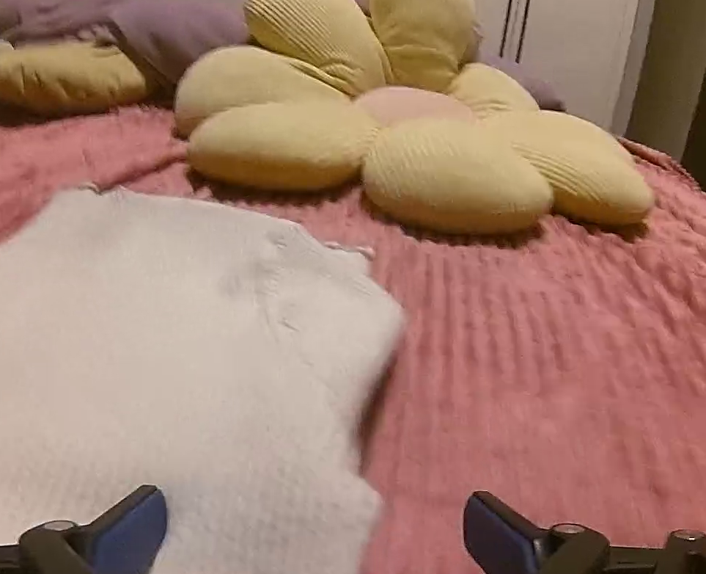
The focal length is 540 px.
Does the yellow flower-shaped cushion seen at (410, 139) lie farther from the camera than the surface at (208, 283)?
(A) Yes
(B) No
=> (A) Yes
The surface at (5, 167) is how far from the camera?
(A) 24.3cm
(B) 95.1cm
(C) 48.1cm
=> (C) 48.1cm
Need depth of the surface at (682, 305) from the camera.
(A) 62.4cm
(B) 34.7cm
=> (B) 34.7cm
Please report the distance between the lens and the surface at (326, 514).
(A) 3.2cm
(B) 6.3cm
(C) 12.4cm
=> (C) 12.4cm
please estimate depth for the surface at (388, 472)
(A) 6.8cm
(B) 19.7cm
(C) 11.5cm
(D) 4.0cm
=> (B) 19.7cm
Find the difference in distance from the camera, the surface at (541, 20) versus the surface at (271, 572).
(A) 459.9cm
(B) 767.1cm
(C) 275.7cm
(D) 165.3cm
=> (D) 165.3cm
